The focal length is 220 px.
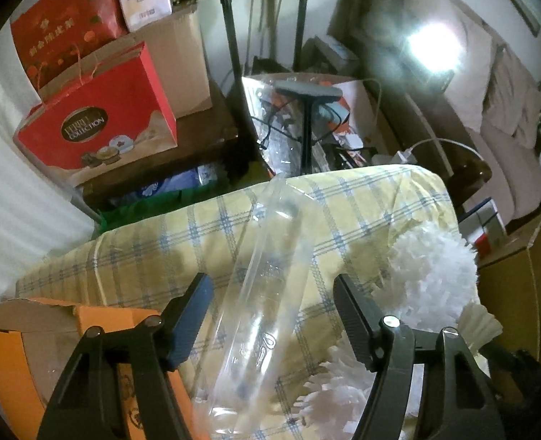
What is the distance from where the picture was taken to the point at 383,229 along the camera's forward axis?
0.19m

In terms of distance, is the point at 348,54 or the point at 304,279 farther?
the point at 348,54

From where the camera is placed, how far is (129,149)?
38.8 cm

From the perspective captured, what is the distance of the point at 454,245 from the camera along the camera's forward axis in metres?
0.12

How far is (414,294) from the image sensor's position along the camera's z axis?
0.12 metres

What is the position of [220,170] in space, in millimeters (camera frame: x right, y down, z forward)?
(-140, -139, 603)

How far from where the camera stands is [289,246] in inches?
7.18

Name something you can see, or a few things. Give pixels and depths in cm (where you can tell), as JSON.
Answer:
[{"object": "clear plastic tube", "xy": [266, 287]}, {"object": "orange cardboard box", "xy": [58, 334]}, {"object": "yellow plaid cloth", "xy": [159, 255], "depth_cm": 17.3}]

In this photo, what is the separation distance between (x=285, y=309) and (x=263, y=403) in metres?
0.08

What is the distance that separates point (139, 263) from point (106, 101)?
313 mm

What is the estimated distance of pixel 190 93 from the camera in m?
0.42

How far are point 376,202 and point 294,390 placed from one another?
18.6 cm

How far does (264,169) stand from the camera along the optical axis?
36.5 centimetres

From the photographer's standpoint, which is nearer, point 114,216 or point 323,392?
point 323,392

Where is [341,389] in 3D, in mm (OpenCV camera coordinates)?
(42, 102, 99)

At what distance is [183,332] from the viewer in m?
0.07

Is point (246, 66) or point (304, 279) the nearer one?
point (304, 279)

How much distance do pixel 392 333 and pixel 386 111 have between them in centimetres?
58.8
